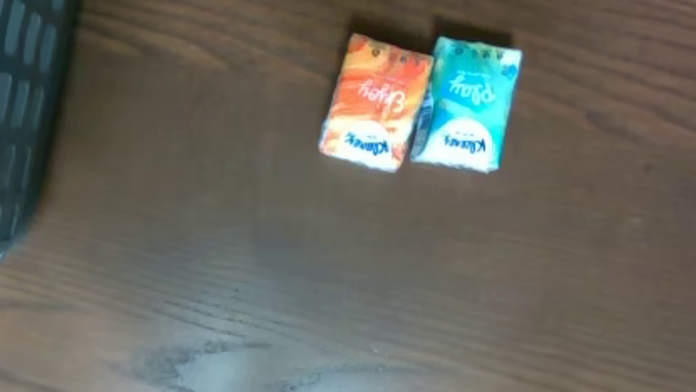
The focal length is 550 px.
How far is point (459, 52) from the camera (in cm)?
32.8
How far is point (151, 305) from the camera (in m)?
0.39
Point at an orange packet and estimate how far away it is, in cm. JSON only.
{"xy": [383, 79], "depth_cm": 33.4}
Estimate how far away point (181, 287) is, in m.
0.39
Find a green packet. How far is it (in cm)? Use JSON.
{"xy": [465, 109], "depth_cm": 32.8}
